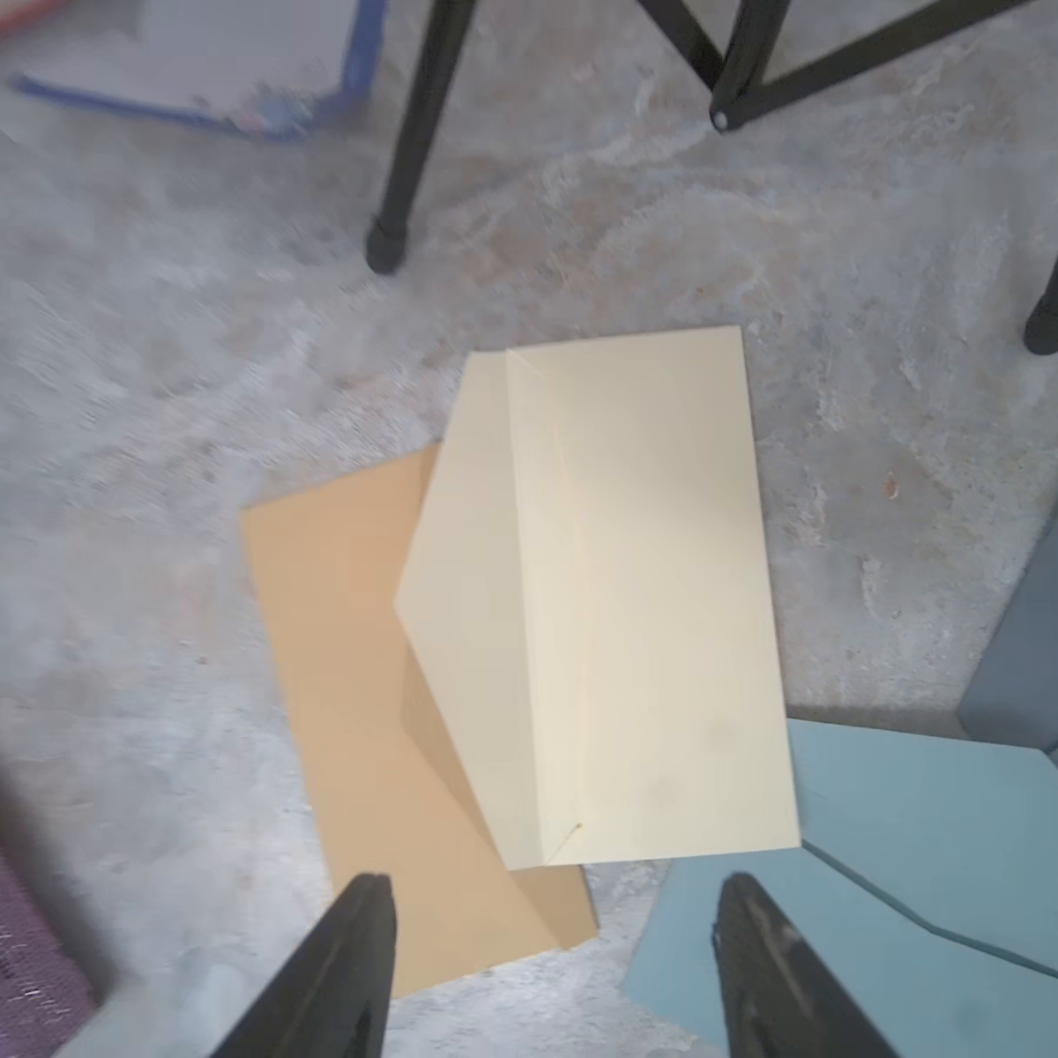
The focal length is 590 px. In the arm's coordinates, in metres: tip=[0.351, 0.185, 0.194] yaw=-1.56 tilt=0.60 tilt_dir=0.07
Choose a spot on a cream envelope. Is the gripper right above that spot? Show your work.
Cream envelope: at (583, 589)
Going straight down, the gripper lands at: (565, 736)
Offset right in the image: about 0.009 m
Offset up in the image: about 0.063 m
Image right, in the arm's axes = (cos(yaw), sin(yaw)) = (cos(-1.56), sin(-1.56)) = (0.011, -1.000)
Image up, in the arm's axes = (-sin(yaw), cos(yaw)) = (1.000, 0.011)
Move = offset right * image right + offset up * image up = 0.009 * (0.011, -1.000) + 0.063 * (1.000, 0.011) = (0.063, -0.008) m
Target = tip + move = (0.351, 0.185) + (0.063, -0.008) = (0.414, 0.177) m
Length of the move = sqrt(0.063^2 + (-0.008)^2) = 0.064 m
Lined up (within 0.02 m)? 0.064 >= 0.02, so no
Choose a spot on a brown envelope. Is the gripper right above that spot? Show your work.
Brown envelope: at (400, 824)
Going straight down, the gripper lands at: (565, 736)
Offset right in the image: about -0.074 m
Offset up in the image: about -0.037 m
Image right, in the arm's axes = (cos(yaw), sin(yaw)) = (cos(-1.56), sin(-1.56)) = (0.011, -1.000)
Image up, in the arm's axes = (-sin(yaw), cos(yaw)) = (1.000, 0.011)
Move = offset right * image right + offset up * image up = -0.074 * (0.011, -1.000) + (-0.037) * (1.000, 0.011) = (-0.038, 0.074) m
Target = tip + move = (0.351, 0.185) + (-0.038, 0.074) = (0.313, 0.259) m
Length of the move = sqrt((-0.038)^2 + 0.074^2) = 0.083 m
Lined up (within 0.02 m)? 0.083 >= 0.02, so no
